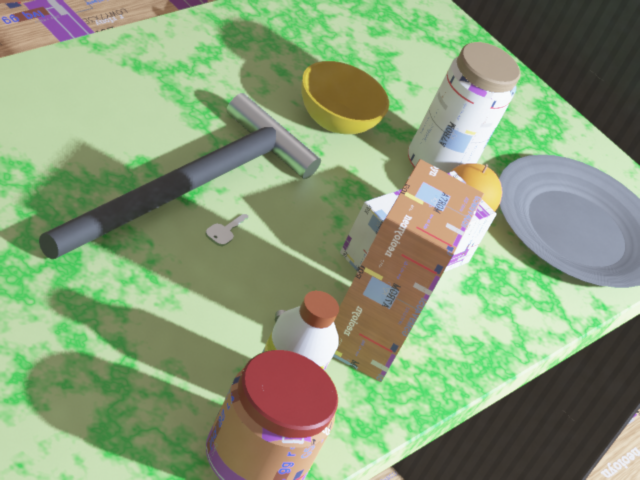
i need the depth for the hammer at (187, 178)
(in feet)
4.7 ft.
i need the depth for the plate at (574, 218)
(in feet)
5.3 ft.
i need the depth for the jar at (466, 107)
(in feet)
5.0 ft.
i need the depth for the point at (393, 321)
(in feet)
4.3 ft.
i need the depth for the point at (358, 94)
(in feet)
5.3 ft.
i need the depth for the box at (403, 268)
(in feet)
4.2 ft.
From the viewpoint of this shot, is the point at (84, 14) under 4 ft away?
Nope.
